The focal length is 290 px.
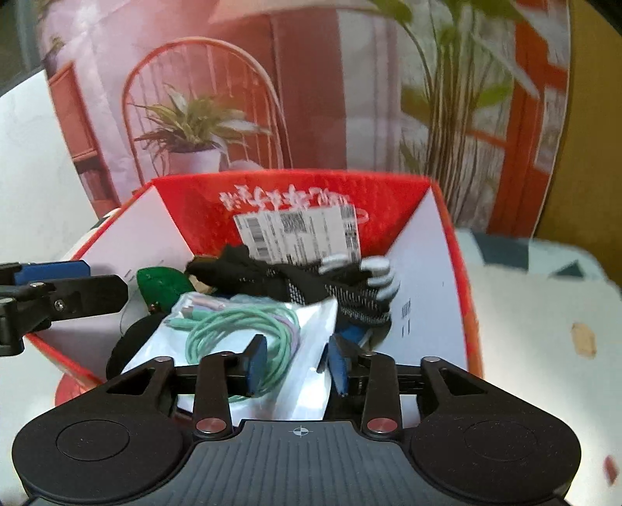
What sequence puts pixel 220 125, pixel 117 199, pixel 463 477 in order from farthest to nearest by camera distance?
pixel 117 199 > pixel 220 125 > pixel 463 477

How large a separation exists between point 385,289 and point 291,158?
0.385 m

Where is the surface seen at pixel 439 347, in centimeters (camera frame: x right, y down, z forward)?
(7.6, 4.1, 14.0)

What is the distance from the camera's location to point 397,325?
20.3 centimetres

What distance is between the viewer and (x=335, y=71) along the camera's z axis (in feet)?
1.252

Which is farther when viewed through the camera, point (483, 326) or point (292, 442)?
point (483, 326)

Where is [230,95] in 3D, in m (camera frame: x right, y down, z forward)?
(-0.126, -0.325, 0.455)

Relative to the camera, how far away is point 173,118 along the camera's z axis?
515 millimetres

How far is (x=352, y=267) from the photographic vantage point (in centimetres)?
24.2

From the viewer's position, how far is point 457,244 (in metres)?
0.165

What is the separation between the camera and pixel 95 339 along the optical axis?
0.677ft

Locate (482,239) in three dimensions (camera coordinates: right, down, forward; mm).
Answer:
(274, -48, 370)

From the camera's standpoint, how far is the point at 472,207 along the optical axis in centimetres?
45.3

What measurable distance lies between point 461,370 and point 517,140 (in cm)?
47.6

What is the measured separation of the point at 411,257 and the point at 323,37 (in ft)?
1.235

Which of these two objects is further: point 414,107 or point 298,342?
point 414,107

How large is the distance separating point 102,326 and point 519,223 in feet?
2.129

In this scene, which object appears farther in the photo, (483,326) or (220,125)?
(220,125)

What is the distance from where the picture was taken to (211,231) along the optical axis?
327 millimetres

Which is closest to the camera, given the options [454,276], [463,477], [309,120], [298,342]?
[463,477]

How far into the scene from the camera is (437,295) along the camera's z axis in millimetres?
165

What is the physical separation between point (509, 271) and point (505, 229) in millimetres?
201

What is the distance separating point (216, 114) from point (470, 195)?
1.633 feet
